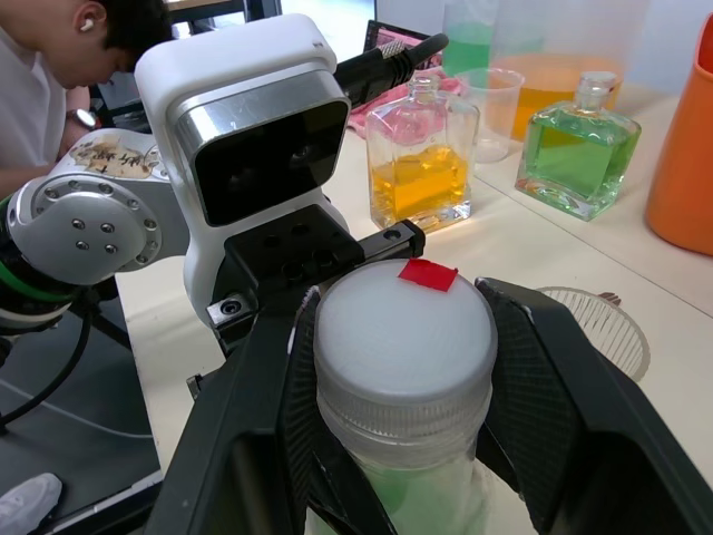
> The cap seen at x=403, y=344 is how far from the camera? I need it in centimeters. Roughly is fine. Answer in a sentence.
Along the camera's viewing axis, the cap seen at x=403, y=344 is 8 centimeters out.
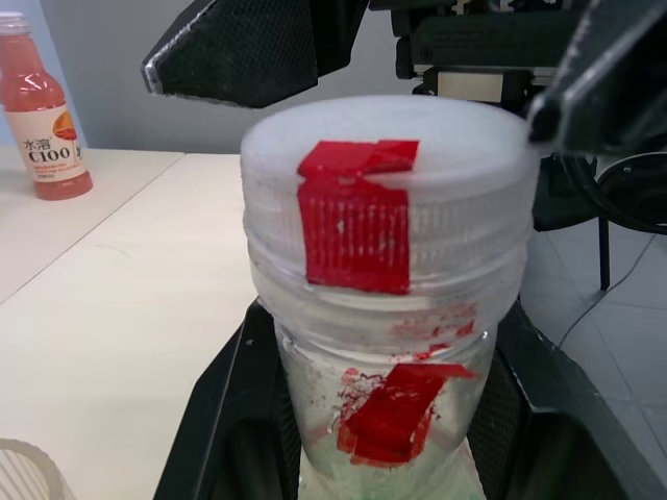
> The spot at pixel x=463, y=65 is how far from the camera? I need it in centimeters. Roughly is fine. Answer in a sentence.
Along the camera's viewing axis, the spot at pixel x=463, y=65 is 10 centimeters out.
